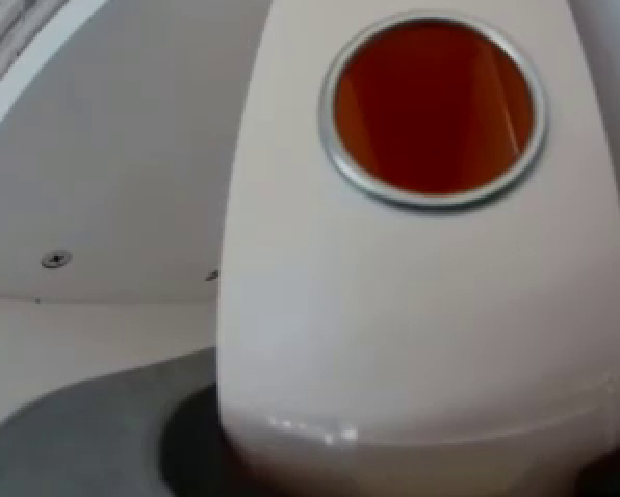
**Question:** Let me know whether point (585, 98) is farther from the camera than 4 inches.
**Answer:** No

**Question:** Let me know whether the pink flat board @ (431, 315) is farther from the camera than 4 inches.
**Answer:** No

**Question:** Let me know whether point (288, 229) is farther from the camera than 5 inches.
**Answer:** No

**Question:** Let me know whether point (383, 55) is farther from the camera than 5.1 inches.
**Answer:** No

**Question:** Let me know whether point (454, 217) is farther from the camera than 5 inches.
**Answer:** No

